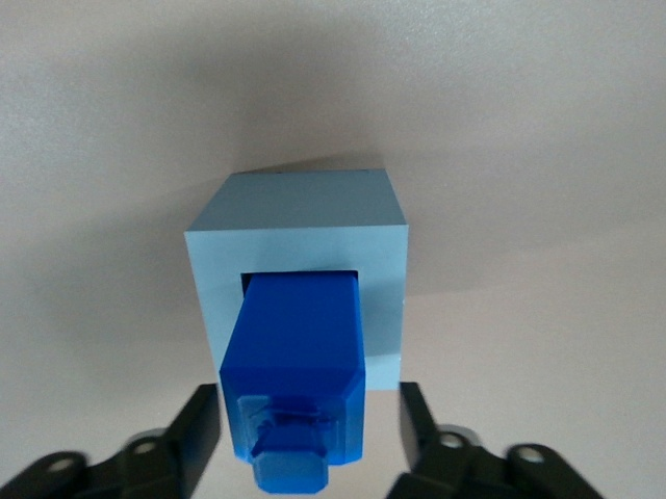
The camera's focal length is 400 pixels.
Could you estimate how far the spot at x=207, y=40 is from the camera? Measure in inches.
7.9
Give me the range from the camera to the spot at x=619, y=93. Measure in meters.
0.212
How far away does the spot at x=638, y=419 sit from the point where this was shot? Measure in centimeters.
32.5
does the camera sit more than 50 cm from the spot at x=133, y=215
No
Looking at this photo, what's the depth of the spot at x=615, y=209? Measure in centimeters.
24.2
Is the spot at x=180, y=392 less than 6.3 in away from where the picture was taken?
No
